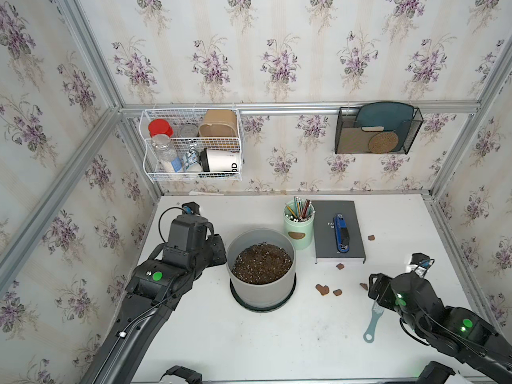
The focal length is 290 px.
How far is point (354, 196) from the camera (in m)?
1.25
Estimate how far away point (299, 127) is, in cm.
105.6
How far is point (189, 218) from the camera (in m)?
0.53
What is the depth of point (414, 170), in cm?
120.3
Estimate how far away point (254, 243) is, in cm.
94.1
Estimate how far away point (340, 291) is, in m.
0.94
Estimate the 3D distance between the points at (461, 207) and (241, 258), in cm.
86.2
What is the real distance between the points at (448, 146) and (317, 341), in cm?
85.7
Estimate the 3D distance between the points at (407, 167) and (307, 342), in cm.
79.4
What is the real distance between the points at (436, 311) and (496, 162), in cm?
67.3
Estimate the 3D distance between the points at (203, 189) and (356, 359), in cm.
88.1
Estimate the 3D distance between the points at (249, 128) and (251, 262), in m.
0.49
